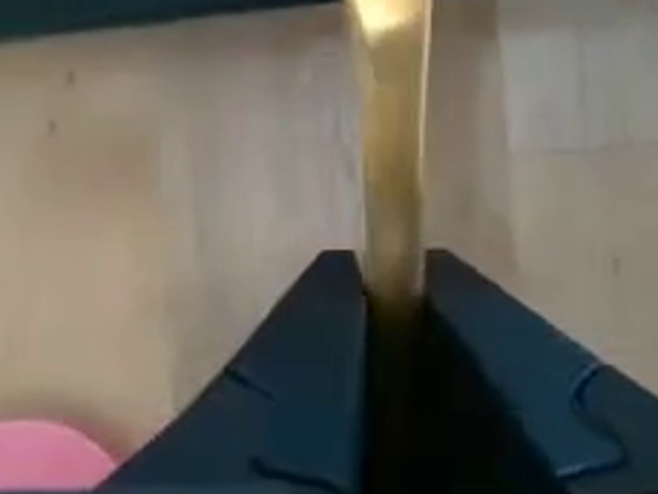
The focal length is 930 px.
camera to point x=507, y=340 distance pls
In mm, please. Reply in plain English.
Point x=507, y=340 sits about 83 millimetres away.

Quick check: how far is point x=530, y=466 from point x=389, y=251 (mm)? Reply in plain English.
It's about 32 millimetres.

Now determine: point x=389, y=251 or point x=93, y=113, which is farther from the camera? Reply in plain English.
Point x=93, y=113, by depth.

